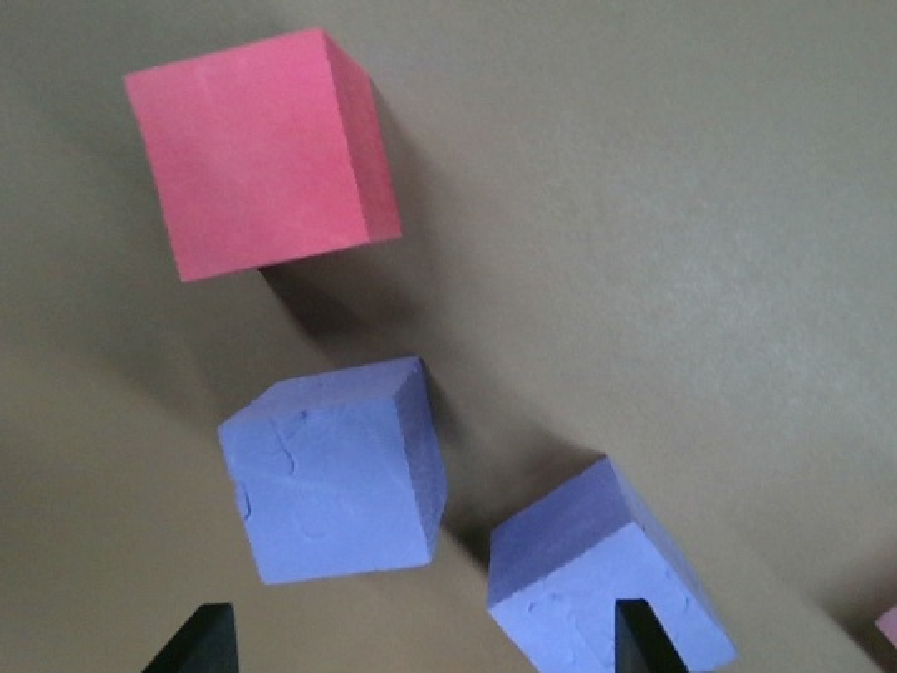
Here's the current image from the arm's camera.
Prompt: Which side edge of the image is the purple block at <588, 547> not close to, left or right?
Response: left

Prompt: A curtain is raised over the photo from its bottom edge. Which of the purple block at <588, 547> or the pink cube at <259, 132> gets covered first?
Response: the purple block

